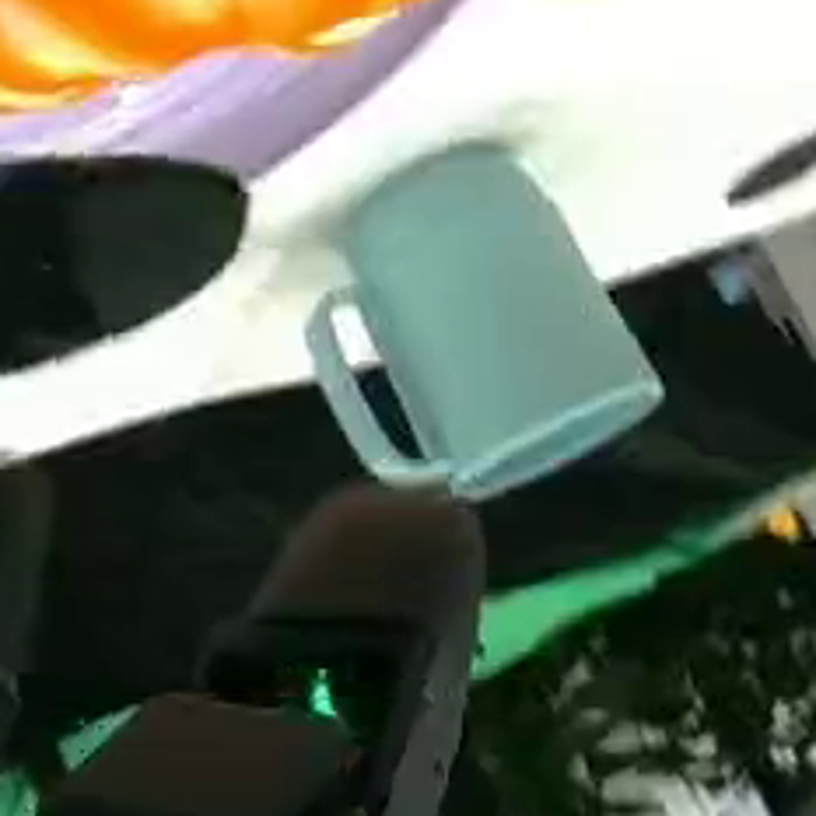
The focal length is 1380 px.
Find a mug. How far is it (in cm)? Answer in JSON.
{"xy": [516, 365], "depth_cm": 41.7}
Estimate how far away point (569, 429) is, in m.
0.459
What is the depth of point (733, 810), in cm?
402.2
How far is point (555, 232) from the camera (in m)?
0.436
